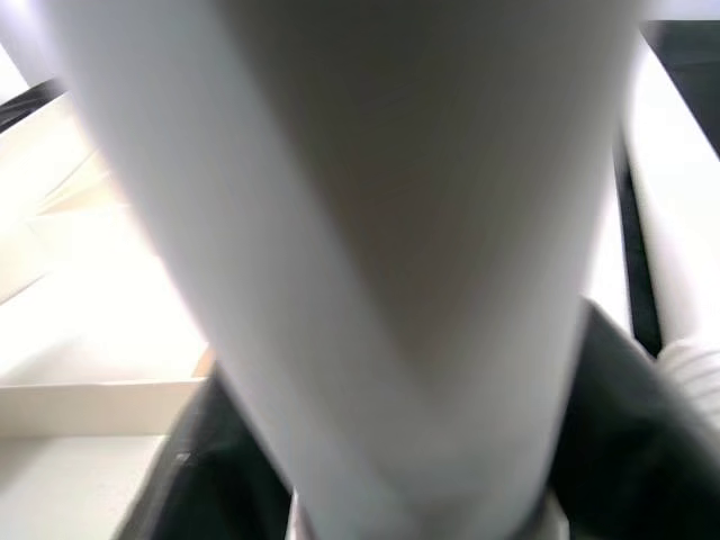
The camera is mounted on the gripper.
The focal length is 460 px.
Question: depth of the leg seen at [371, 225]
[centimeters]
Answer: 4.6 cm.

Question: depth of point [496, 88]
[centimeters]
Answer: 4.1 cm.

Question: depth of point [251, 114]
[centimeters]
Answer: 4.3 cm.

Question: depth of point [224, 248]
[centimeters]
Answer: 5.3 cm.

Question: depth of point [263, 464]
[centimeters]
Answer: 6.5 cm.

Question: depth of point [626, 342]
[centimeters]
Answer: 6.7 cm.

